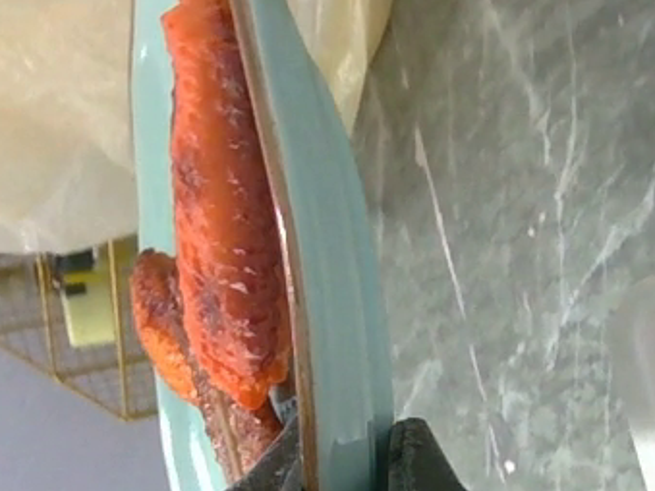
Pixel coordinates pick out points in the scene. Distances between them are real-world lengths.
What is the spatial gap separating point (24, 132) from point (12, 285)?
0.39 meters

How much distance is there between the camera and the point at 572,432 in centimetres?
35.2

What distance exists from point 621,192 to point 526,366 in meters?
0.10

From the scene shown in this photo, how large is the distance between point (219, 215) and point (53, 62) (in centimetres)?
21.2

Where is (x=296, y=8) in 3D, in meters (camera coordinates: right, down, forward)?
(-0.011, -0.089, 0.331)

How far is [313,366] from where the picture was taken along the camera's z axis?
0.357ft

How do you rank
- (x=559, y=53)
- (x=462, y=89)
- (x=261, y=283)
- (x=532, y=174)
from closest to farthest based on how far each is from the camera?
(x=261, y=283) < (x=559, y=53) < (x=532, y=174) < (x=462, y=89)

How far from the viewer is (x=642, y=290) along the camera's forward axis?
19.3 cm

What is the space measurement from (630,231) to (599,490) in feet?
0.38

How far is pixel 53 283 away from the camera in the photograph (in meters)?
0.69

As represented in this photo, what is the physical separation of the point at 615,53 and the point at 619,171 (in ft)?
0.14

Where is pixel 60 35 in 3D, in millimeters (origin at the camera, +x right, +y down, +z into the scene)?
(-95, -74, 317)

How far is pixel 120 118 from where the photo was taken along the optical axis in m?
0.35

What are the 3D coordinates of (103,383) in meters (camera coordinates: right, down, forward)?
(-0.186, 0.117, 0.712)

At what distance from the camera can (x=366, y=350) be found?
12.5 centimetres

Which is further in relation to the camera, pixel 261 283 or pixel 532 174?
pixel 532 174

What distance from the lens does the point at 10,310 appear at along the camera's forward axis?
0.81m

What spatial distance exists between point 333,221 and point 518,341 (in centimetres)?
27.5

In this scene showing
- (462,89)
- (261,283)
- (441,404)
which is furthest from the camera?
(441,404)

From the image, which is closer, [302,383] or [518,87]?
[302,383]

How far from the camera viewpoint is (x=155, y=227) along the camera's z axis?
26.8cm

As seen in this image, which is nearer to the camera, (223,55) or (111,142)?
(223,55)

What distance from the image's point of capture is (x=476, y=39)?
0.37m
